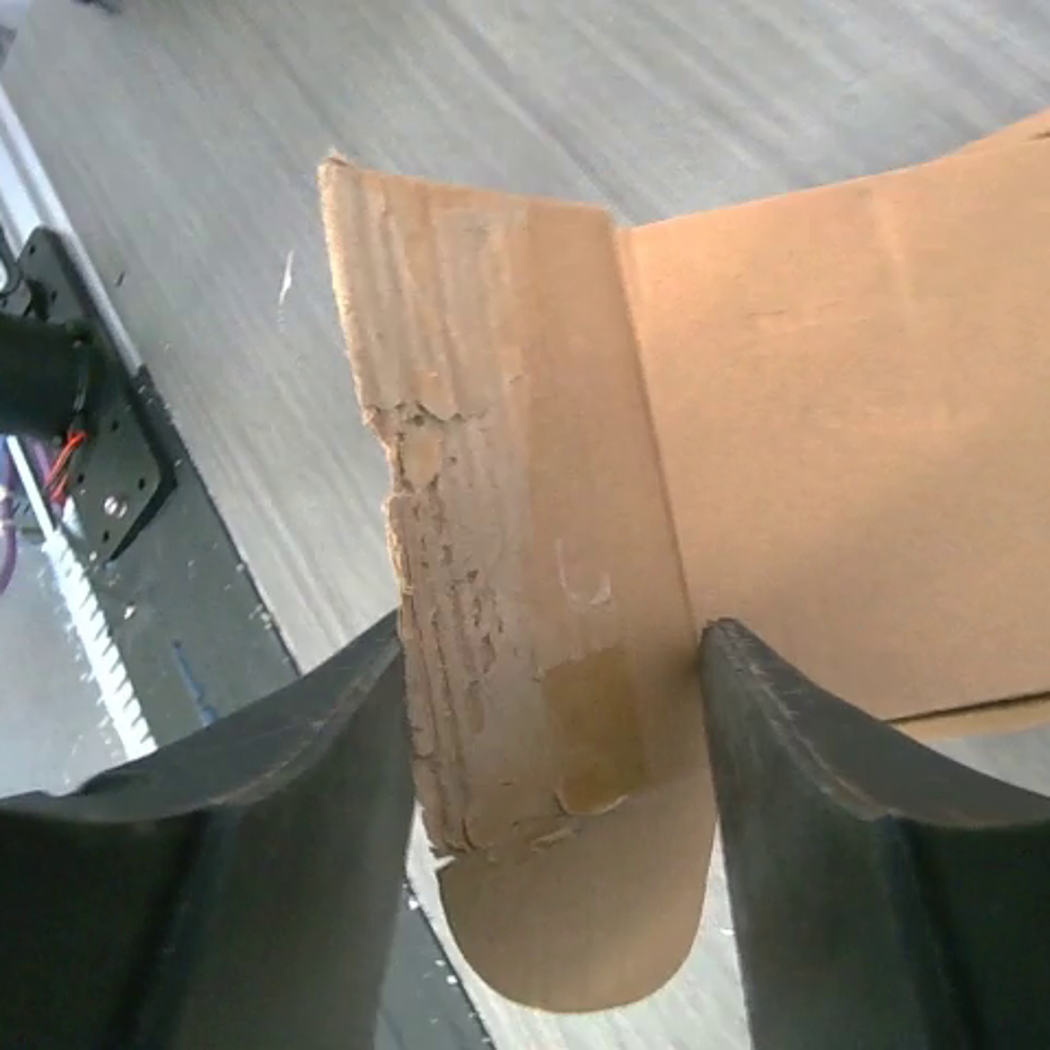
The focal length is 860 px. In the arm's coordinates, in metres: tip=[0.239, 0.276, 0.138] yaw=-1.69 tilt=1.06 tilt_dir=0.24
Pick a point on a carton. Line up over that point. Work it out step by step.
Carton: at (906, 421)
Spot straight below the gripper: (564, 627)
Offset right in the picture ≈ 0.052 m
Offset up in the picture ≈ 0.037 m
Picture right, in the arm's axes = (cos(yaw), sin(yaw)) = (cos(-1.69), sin(-1.69)) = (-0.119, -0.993)
Picture up, in the arm's axes = (-sin(yaw), cos(yaw)) = (0.993, -0.119)
Move = offset right × picture right + offset up × picture up = 0.052 × (-0.119, -0.993) + 0.037 × (0.993, -0.119) = (0.031, -0.056) m
Target = tip + move = (0.239, 0.276) + (0.031, -0.056) = (0.270, 0.220) m
Distance to move = √(0.031² + (-0.056)²) = 0.064 m
Already lined up (within 0.02 m)? 0.064 ≥ 0.02, so no
